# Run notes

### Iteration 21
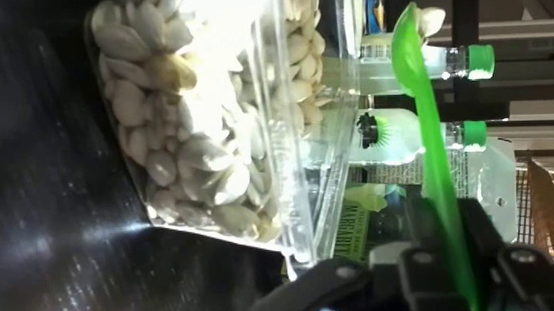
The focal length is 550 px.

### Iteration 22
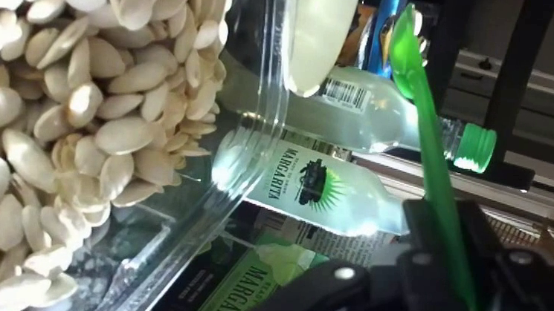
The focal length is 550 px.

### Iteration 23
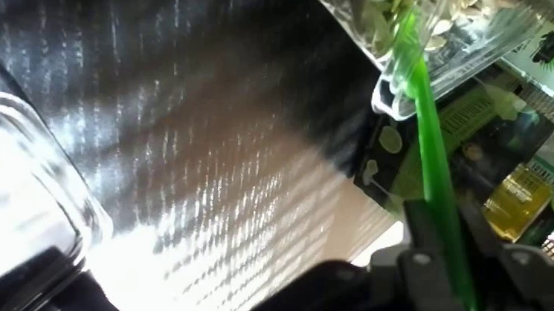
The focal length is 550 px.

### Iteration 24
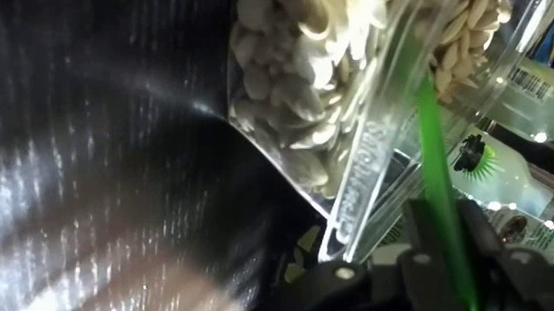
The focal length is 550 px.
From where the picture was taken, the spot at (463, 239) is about 142 mm away.
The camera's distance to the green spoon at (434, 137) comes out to 170 mm.
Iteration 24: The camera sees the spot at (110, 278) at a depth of 207 mm.
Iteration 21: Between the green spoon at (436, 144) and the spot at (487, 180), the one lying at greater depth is the spot at (487, 180).
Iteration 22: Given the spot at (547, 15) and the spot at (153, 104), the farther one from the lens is the spot at (547, 15).
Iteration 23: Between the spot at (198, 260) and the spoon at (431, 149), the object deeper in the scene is the spot at (198, 260).
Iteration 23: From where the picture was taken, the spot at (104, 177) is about 234 mm away.
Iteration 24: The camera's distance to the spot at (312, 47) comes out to 152 mm.
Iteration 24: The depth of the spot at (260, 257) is 336 mm.
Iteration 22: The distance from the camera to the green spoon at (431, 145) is 166 mm.
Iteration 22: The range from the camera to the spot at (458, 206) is 153 mm.
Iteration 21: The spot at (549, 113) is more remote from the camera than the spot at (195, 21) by 2194 mm.
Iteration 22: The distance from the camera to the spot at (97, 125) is 177 mm.
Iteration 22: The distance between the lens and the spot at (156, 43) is 181 mm.
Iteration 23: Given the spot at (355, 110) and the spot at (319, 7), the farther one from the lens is the spot at (355, 110).
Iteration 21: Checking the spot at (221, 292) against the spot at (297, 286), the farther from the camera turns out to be the spot at (221, 292).
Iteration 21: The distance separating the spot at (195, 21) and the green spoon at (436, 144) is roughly 87 mm.
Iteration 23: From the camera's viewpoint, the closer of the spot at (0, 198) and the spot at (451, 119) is the spot at (0, 198).
